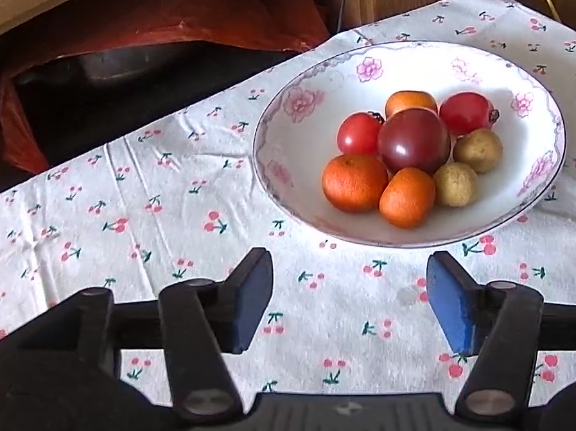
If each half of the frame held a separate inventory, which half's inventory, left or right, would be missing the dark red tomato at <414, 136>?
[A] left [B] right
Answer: [A] left
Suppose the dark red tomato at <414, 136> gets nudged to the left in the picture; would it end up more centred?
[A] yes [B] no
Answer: [A] yes
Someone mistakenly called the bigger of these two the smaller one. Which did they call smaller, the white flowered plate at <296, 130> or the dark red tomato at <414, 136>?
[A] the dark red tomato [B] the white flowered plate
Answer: [B] the white flowered plate
